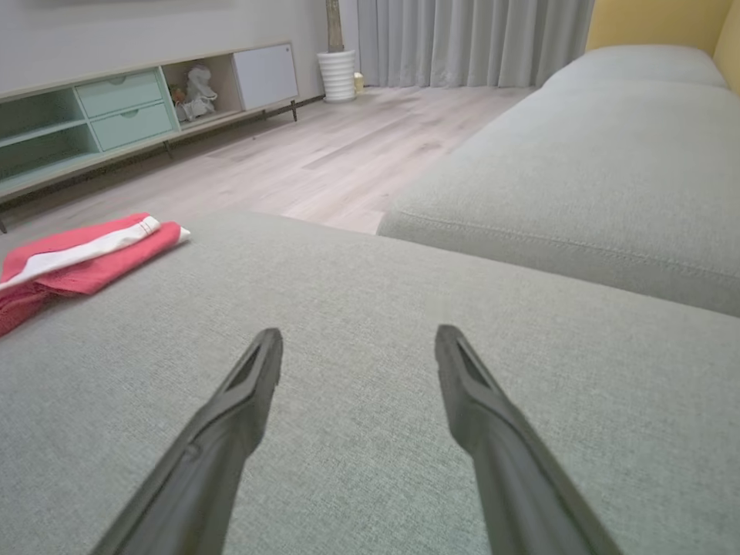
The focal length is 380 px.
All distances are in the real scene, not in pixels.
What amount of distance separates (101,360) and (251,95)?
2.544m

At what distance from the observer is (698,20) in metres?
1.926

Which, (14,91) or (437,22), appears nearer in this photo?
(14,91)

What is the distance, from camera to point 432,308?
29.5cm

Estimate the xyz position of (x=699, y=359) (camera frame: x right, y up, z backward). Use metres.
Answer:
(0.207, -0.051, -0.237)

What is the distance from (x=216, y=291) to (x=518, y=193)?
0.411 metres

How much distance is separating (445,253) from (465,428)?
0.343 metres

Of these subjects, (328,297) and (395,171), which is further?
(395,171)

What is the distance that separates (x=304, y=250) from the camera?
40.7 centimetres

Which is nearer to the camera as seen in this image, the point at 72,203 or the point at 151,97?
the point at 72,203

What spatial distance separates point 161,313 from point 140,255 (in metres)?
0.122

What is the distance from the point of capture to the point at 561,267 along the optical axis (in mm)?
461

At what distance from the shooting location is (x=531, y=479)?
61 millimetres

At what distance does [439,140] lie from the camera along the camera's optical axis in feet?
6.975

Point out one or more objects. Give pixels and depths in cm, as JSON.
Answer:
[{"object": "low cabinet", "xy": [90, 122], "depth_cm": 173.3}, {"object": "garment", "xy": [68, 267], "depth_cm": 36.1}]

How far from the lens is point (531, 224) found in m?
0.491

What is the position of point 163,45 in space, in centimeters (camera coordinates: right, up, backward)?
(-120.8, 135.9, -224.1)

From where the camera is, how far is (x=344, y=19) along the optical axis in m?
3.572
